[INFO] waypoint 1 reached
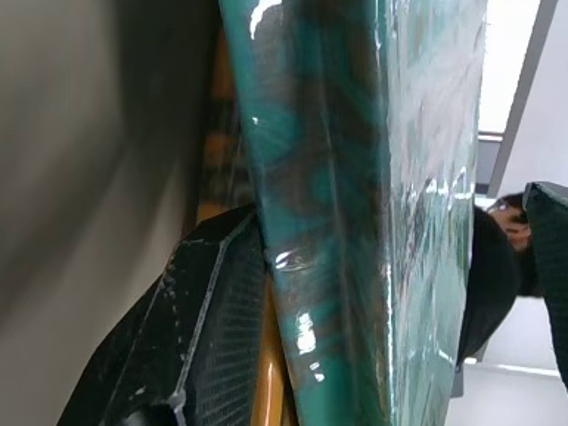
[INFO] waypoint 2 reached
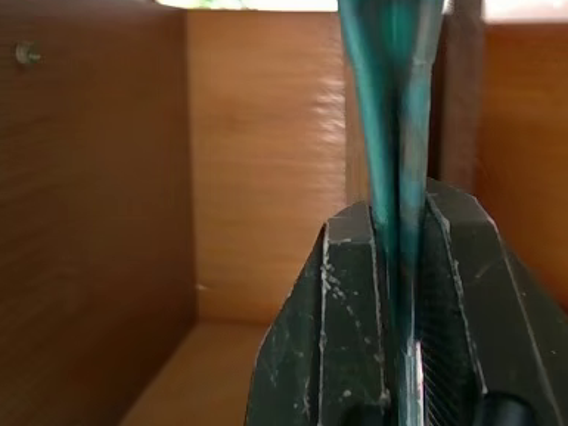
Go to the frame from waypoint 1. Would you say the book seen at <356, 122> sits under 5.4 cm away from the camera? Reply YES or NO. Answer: NO.
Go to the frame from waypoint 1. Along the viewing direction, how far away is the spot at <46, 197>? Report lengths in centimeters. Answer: Approximately 8.9 cm.
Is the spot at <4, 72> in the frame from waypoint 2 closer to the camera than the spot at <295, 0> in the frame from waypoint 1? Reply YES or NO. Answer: NO.
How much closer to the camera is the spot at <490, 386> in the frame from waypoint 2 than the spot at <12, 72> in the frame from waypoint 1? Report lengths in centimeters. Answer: 2.2 cm.
